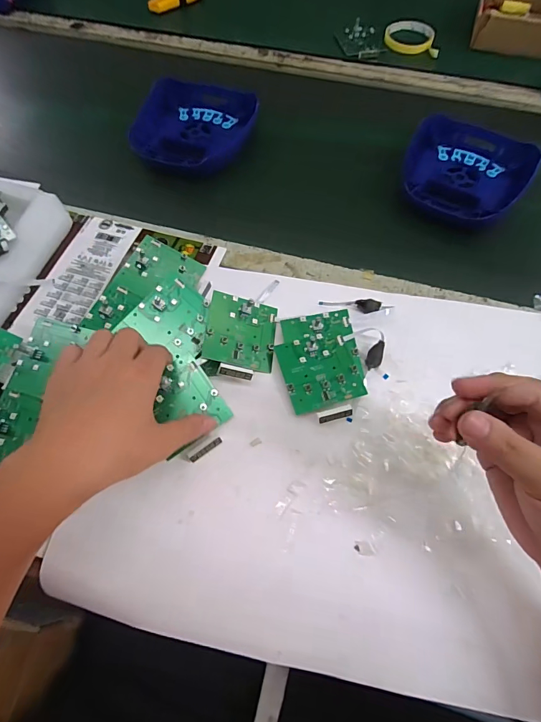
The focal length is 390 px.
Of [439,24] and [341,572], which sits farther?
[439,24]

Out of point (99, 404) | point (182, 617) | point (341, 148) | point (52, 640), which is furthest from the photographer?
point (341, 148)

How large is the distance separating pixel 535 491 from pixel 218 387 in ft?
0.885

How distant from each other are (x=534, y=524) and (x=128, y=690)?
46.9 cm

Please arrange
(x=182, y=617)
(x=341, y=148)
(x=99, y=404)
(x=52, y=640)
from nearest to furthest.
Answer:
(x=99, y=404)
(x=182, y=617)
(x=52, y=640)
(x=341, y=148)

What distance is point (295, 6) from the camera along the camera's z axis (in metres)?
0.728

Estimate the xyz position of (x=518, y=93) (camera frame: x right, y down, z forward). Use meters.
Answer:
(0.401, -0.431, 0.631)

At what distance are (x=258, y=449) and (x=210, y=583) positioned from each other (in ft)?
0.388

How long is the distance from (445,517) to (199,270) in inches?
14.33

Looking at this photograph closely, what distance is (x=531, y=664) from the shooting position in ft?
0.970

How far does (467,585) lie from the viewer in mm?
319

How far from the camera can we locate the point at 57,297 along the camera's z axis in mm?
456

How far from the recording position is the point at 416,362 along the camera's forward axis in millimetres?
421

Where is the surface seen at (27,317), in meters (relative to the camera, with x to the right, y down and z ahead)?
(-0.276, -0.050, 0.445)

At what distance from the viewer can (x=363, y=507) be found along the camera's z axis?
1.140 feet

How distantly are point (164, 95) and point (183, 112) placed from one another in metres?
0.036

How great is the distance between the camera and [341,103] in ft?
2.158

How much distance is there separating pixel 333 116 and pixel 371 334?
0.466 metres

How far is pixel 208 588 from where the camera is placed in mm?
321

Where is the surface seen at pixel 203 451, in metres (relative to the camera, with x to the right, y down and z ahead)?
(-0.062, 0.085, 0.365)

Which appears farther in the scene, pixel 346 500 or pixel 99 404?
pixel 346 500

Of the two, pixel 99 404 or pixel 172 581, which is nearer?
pixel 99 404

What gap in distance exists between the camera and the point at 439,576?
322 mm
